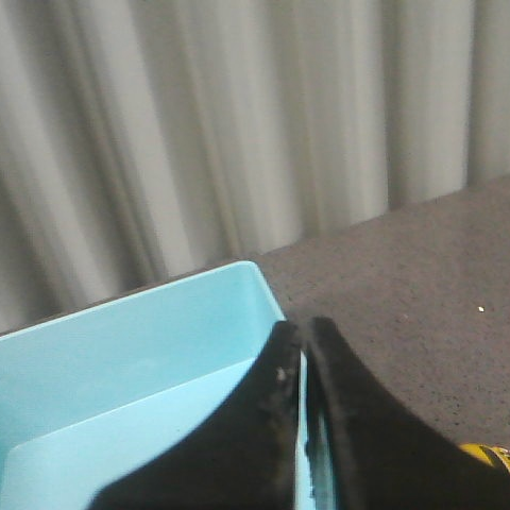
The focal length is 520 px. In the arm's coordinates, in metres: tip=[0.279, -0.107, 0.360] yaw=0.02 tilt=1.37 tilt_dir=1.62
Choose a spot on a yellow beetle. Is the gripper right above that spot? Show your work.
Yellow beetle: at (500, 457)
Where the gripper would land: below the image
Gap right in the image ≈ 0.115 m
Gap up in the image ≈ 0.133 m
Image right, in the arm's axes = (cos(yaw), sin(yaw)) = (cos(0.02), sin(0.02)) = (1.000, 0.020)
Image up, in the arm's axes = (-sin(yaw), cos(yaw)) = (-0.020, 1.000)
Move = gap right * image right + gap up * image up = 0.115 * (1.000, 0.020) + 0.133 * (-0.020, 1.000) = (0.112, 0.135) m
Target = tip + move = (0.279, -0.107) + (0.112, 0.135) = (0.391, 0.028) m
Length of the move = sqrt(0.112^2 + 0.135^2) = 0.175 m
Lined up (within 0.02 m)? 0.175 >= 0.02, so no
